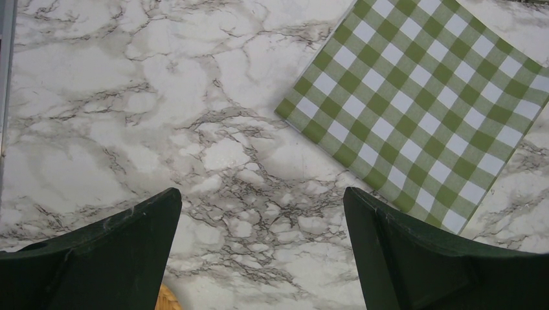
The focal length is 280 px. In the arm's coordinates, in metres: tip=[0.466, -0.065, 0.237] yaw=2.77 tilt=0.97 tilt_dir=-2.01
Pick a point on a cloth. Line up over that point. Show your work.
Cloth: pixel (418, 97)
Spot straight below the gripper: (253, 189)
Offset right in the picture ≈ 0.229 m
Offset up in the picture ≈ 0.127 m
Picture right, in the arm's axes = (cos(yaw), sin(yaw)) = (cos(2.77), sin(2.77)) = (-0.932, 0.363)
Picture up, in the arm's axes = (-sin(yaw), cos(yaw)) = (-0.363, -0.932)
Move = offset right × picture right + offset up × picture up = 0.229 × (-0.932, 0.363) + 0.127 × (-0.363, -0.932) = (-0.260, -0.035) m
Goal = tip + move = (0.466, -0.065) + (-0.260, -0.035) = (0.206, -0.100) m
Distance to move = √((-0.260)² + (-0.035)²) = 0.262 m
Lined up before the move (within 0.02 m)? 0.262 ≥ 0.02, so no
